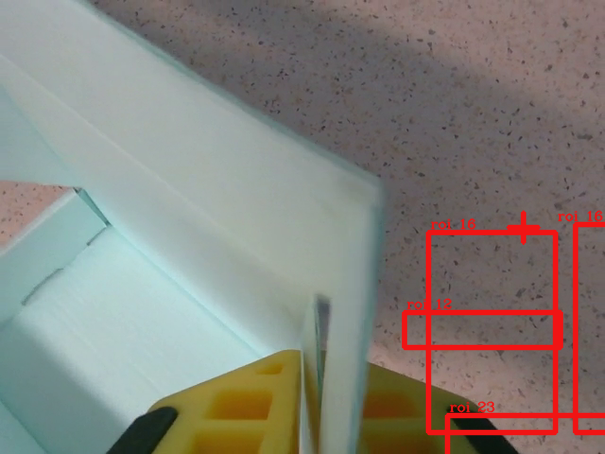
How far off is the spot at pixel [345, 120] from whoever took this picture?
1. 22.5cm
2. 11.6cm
1.

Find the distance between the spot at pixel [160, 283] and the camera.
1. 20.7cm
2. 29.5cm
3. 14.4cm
1.

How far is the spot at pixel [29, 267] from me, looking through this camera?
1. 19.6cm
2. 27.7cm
1.

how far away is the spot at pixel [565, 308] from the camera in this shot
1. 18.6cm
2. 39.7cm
1.

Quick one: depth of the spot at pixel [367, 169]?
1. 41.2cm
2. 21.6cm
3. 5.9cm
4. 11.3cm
2.

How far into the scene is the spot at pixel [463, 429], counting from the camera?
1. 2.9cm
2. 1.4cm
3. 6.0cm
3.

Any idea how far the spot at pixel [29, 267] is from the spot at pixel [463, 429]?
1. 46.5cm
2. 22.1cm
2.

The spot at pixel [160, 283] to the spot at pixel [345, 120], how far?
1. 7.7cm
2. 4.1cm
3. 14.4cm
3.

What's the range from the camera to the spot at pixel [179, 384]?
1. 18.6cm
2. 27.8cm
1.

